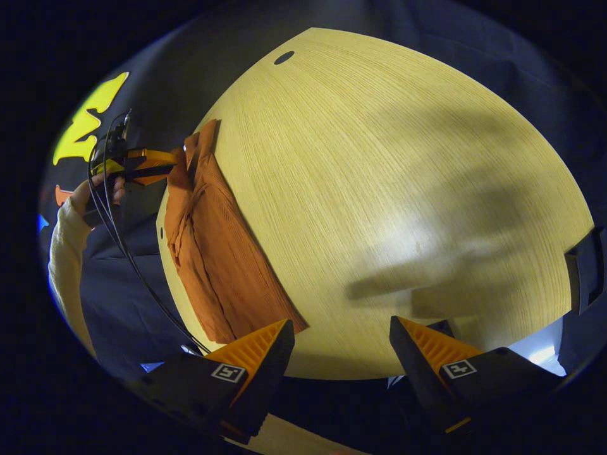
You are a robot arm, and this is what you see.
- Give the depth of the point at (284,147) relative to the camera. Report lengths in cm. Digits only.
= 25.2
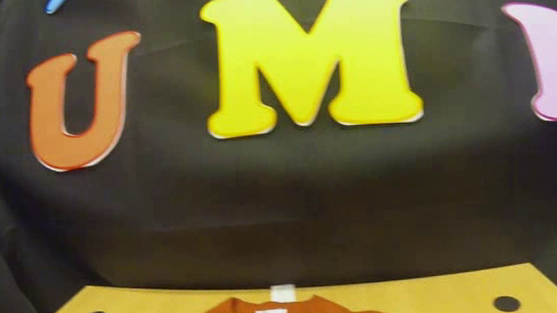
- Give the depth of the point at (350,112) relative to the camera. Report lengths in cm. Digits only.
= 55.2
